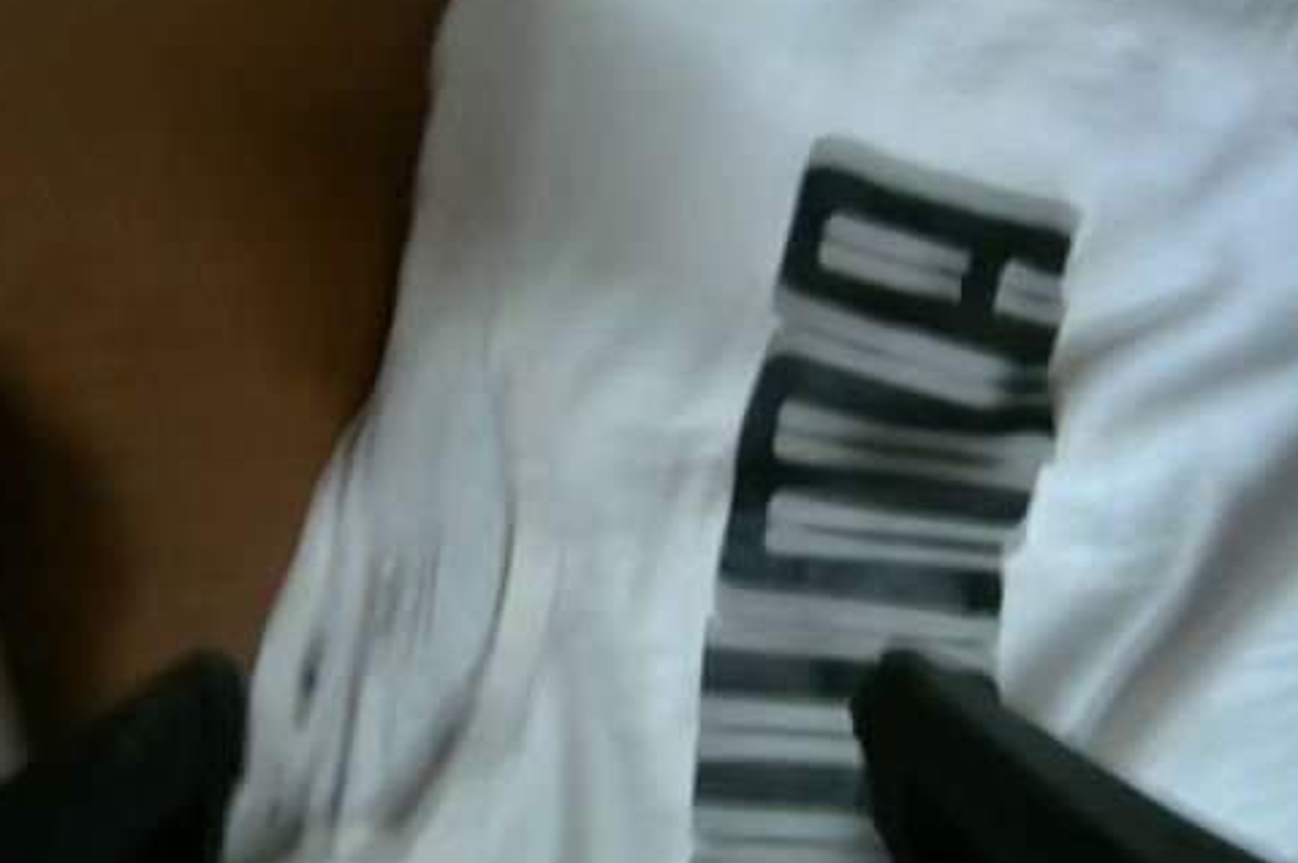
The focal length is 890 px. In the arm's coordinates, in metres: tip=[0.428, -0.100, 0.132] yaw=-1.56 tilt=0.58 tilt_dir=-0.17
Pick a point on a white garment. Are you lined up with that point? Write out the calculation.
White garment: at (1095, 52)
Where the gripper would land: (487, 571)
Offset right in the image ≈ 0.180 m
Offset up in the image ≈ 0.154 m
Image right, in the arm's axes = (cos(yaw), sin(yaw)) = (cos(-1.56), sin(-1.56)) = (0.011, -1.000)
Image up, in the arm's axes = (-sin(yaw), cos(yaw)) = (1.000, 0.011)
Move = offset right × image right + offset up × image up = 0.180 × (0.011, -1.000) + 0.154 × (1.000, 0.011) = (0.156, -0.178) m
New position = tip + move = (0.428, -0.100) + (0.156, -0.178) = (0.584, -0.278) m
Length of the move = √(0.156² + (-0.178)²) = 0.237 m
Lined up (within 0.02 m)? 0.237 ≥ 0.02, so no
